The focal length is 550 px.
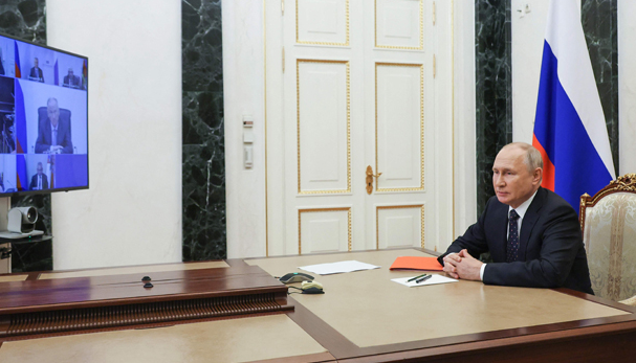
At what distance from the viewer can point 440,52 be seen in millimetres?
5059

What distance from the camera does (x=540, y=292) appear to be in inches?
75.2

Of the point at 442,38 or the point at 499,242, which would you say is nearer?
the point at 499,242

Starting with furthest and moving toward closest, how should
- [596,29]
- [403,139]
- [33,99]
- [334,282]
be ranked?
[403,139]
[596,29]
[33,99]
[334,282]

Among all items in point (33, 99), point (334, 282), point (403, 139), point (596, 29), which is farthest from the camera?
point (403, 139)

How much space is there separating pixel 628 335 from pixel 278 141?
3.42 m

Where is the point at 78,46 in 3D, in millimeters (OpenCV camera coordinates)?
(-1771, -998, 4104)

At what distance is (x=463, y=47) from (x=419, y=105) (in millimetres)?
663

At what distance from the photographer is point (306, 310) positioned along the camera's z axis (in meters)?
1.67

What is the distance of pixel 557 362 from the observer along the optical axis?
1445 millimetres

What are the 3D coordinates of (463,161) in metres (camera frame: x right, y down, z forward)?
(1.34, -0.18, 5.08)

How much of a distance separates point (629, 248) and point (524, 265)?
0.81 metres

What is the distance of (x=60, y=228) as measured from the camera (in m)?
4.12

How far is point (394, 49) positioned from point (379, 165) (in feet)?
3.42

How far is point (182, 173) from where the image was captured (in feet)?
14.2

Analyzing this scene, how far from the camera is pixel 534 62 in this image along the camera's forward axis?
4.62 meters

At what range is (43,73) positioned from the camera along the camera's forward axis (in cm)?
295

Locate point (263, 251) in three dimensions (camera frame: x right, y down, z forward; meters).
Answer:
(-0.45, 0.58, 4.61)

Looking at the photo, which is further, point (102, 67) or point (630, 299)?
point (102, 67)

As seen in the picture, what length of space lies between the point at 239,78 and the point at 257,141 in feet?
1.73

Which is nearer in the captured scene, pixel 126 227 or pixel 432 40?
pixel 126 227

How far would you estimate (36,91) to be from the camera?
2.90 meters

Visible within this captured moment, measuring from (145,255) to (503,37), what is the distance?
360 centimetres
